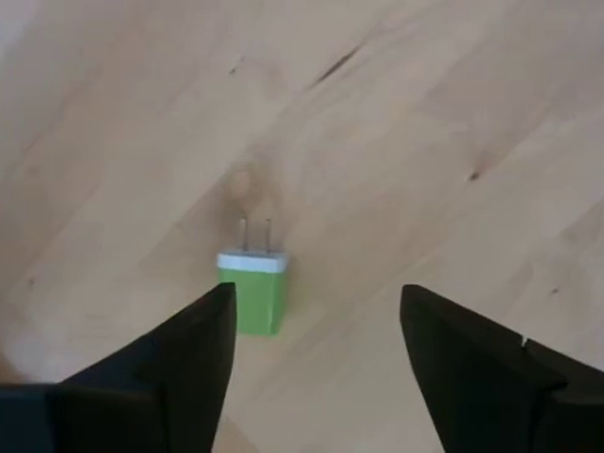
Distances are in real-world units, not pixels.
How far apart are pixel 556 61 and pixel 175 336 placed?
0.220m

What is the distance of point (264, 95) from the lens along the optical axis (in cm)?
21.3

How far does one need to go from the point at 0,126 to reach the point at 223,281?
16.5cm

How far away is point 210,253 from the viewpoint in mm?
222

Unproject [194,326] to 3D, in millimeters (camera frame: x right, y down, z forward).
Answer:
(-21, 19, 76)

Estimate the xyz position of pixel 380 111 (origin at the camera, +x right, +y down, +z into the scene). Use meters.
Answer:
(0.039, -0.058, 0.211)

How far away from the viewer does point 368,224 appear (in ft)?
0.709

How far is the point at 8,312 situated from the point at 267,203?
173 mm

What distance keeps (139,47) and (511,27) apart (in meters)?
0.189

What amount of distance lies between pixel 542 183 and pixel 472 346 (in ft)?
0.553

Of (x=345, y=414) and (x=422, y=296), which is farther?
(x=345, y=414)

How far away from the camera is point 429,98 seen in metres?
0.209

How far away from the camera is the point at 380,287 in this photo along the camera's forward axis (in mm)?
219

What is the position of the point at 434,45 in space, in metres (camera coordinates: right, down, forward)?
(0.065, -0.089, 0.207)

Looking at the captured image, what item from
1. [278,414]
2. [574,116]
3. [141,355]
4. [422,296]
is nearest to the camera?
[141,355]

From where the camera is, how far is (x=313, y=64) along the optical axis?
0.210 m

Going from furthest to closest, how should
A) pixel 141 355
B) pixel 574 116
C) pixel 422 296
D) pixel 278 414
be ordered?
pixel 278 414, pixel 574 116, pixel 422 296, pixel 141 355

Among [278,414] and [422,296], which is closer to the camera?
[422,296]

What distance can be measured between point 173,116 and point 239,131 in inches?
1.49

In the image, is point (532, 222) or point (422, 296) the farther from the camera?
point (532, 222)

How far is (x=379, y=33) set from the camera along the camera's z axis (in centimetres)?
20.7

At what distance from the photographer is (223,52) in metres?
0.212

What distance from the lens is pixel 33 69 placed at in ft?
0.717
